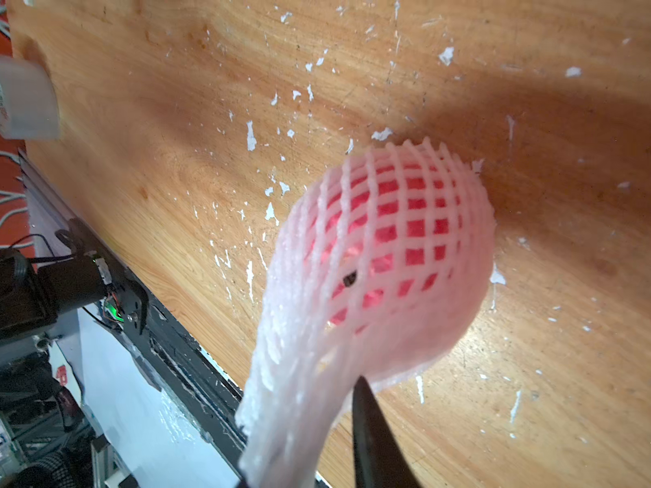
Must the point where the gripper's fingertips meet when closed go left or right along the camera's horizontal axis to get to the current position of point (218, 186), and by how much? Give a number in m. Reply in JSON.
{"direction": "left", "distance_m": 0.094}

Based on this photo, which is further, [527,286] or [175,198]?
[175,198]

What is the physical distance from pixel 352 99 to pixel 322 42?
0.123ft

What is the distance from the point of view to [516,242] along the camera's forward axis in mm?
133

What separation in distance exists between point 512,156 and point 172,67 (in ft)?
0.86

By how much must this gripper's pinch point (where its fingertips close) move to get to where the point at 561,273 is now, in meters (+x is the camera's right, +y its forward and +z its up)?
(0.109, 0.031, 0.036)

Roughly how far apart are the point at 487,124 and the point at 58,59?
48.0 centimetres

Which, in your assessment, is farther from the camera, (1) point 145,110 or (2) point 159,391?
(2) point 159,391

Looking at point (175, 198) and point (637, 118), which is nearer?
point (637, 118)

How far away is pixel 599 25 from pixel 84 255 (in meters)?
0.53

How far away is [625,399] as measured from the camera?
0.414 feet

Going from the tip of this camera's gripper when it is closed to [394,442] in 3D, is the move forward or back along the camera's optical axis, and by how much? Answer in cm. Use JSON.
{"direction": "back", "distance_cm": 2.9}

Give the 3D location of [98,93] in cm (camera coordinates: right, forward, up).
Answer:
(-25.2, 30.3, 15.6)

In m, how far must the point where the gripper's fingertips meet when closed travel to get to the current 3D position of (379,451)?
0.03

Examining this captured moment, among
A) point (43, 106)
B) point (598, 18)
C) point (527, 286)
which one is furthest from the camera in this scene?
point (43, 106)

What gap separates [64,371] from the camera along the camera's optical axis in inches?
26.20

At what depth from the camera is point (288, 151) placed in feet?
0.62

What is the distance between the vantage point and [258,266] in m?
0.23

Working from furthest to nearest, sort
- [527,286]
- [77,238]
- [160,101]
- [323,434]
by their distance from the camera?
[77,238] > [160,101] > [527,286] > [323,434]

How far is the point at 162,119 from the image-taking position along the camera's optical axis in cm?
25.5

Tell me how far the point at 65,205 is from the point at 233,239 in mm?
380

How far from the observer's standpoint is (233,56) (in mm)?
196

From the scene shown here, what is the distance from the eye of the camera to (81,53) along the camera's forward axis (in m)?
0.30

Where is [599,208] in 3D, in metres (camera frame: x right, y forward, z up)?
(0.117, 0.115, 0.014)

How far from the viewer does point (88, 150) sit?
1.132ft

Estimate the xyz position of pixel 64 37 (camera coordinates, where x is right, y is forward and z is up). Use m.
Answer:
(-0.302, 0.314, 0.223)

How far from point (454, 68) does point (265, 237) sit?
16.2cm
